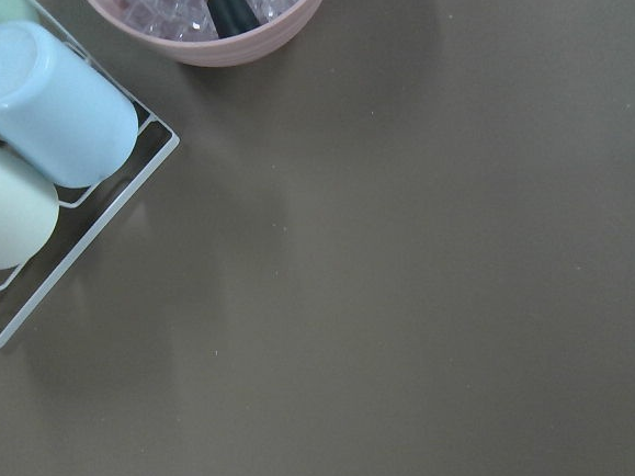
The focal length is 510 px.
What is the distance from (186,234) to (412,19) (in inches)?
10.12

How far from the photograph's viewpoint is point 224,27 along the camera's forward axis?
345 mm

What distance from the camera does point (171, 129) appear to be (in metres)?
0.413

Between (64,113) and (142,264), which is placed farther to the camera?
(142,264)

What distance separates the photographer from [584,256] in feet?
1.291

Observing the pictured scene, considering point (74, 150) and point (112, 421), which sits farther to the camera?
point (112, 421)

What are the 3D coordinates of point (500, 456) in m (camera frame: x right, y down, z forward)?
(0.134, 0.161, 0.375)

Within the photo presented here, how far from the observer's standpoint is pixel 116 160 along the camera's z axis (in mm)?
328

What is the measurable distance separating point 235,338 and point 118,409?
0.347ft

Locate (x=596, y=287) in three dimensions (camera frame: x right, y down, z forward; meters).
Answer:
(0.211, 0.038, 0.390)

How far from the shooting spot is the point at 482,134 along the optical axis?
41.1cm

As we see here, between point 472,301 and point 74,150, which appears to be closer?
point 74,150

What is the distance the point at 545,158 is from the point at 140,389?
365 mm

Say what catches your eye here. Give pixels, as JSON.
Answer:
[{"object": "pink bowl", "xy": [206, 14]}]

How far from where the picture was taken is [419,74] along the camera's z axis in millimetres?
421

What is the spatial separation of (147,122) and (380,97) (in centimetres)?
19.1

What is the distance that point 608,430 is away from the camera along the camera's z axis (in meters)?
0.374

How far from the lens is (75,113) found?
0.289 meters
